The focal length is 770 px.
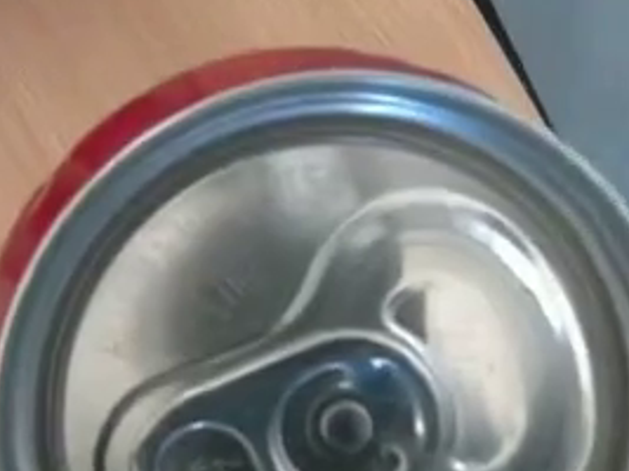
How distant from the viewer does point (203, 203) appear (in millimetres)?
73

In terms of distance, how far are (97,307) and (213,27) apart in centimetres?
12.4

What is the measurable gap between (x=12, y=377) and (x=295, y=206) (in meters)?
0.03

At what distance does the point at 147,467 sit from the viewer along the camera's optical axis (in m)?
0.07

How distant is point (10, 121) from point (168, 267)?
0.12 meters

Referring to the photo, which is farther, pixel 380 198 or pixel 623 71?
pixel 623 71

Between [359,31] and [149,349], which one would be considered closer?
[149,349]

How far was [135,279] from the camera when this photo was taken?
72mm

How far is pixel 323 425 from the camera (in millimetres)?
70

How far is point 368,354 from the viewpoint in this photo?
71 mm

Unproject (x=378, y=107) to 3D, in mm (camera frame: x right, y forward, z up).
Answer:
(6, 73, 12)

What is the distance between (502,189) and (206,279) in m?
0.03

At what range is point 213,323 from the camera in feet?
0.24

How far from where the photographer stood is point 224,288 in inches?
2.85

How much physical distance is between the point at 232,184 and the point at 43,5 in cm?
12.6

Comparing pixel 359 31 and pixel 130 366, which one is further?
pixel 359 31

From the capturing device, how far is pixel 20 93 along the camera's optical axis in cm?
17.4

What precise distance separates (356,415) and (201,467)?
0.01m

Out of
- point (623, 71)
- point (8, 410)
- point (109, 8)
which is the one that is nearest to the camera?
point (8, 410)

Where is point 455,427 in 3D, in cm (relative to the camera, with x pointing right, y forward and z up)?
(1.3, 7.3, -1.8)

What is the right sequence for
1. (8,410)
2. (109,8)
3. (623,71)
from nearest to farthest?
(8,410) < (109,8) < (623,71)

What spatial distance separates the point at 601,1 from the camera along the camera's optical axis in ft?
3.53

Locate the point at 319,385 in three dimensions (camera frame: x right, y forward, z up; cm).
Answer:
(0.0, 7.0, -1.4)
